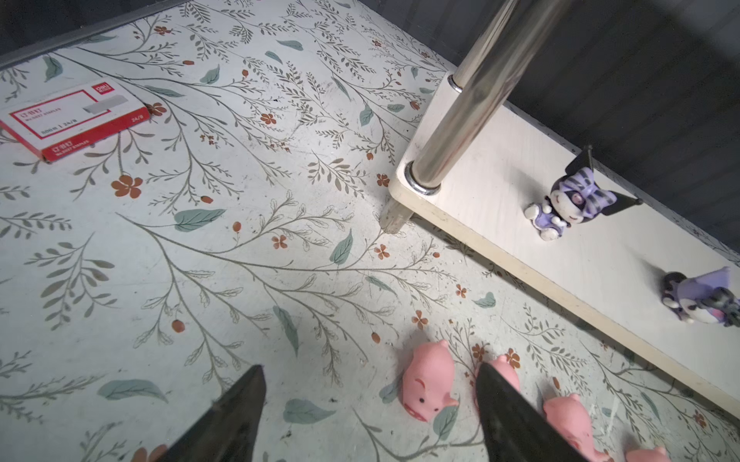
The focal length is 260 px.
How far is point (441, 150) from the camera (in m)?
0.166
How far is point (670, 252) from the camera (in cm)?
28.4
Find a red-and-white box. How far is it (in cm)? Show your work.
Pixel: (78, 116)
Opposite edges: (64, 90), (84, 147)
Apparent span = sqrt((84 - 64)^2 + (147 - 90)^2) = 60 px
Physical span ≈ 4.4 cm
Depth = focal length * physical span / apparent span = 260 * 4.4 / 60 = 19.1 cm
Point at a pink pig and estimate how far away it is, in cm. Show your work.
Pixel: (430, 372)
Opposite edges: (402, 384), (453, 378)
Apparent span = sqrt((453 - 402)^2 + (384 - 378)^2) = 51 px
Physical span ≈ 3.5 cm
Depth = focal length * physical span / apparent span = 260 * 3.5 / 51 = 17.8 cm
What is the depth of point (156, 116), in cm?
21.7
